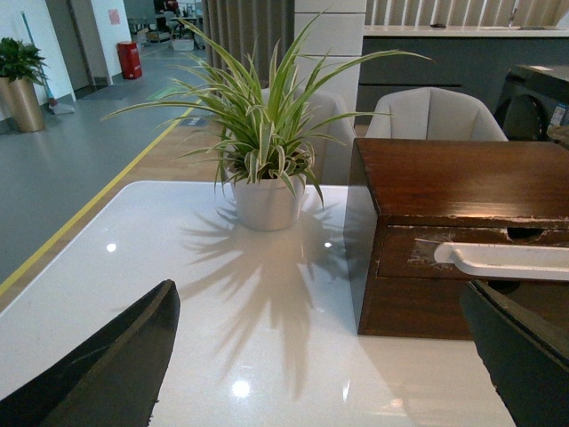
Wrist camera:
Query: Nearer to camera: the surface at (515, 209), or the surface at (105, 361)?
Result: The surface at (105, 361)
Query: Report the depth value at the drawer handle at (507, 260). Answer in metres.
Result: 0.413 meters
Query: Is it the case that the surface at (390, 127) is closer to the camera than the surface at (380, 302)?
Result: No
